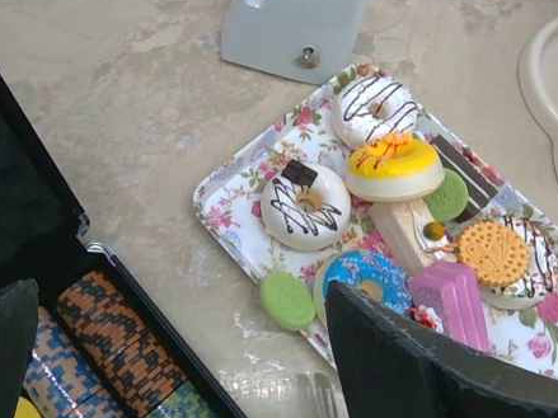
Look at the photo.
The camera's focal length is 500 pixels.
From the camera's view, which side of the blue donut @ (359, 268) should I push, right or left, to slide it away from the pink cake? right
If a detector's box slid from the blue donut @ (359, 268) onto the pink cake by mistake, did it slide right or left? right
